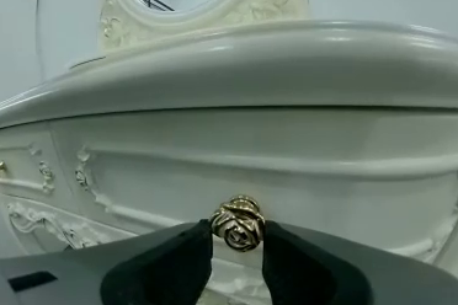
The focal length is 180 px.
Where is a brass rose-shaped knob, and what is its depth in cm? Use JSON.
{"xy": [238, 220], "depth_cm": 9.8}
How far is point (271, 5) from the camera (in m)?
0.401
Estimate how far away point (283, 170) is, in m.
0.096
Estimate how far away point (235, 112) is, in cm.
9.2
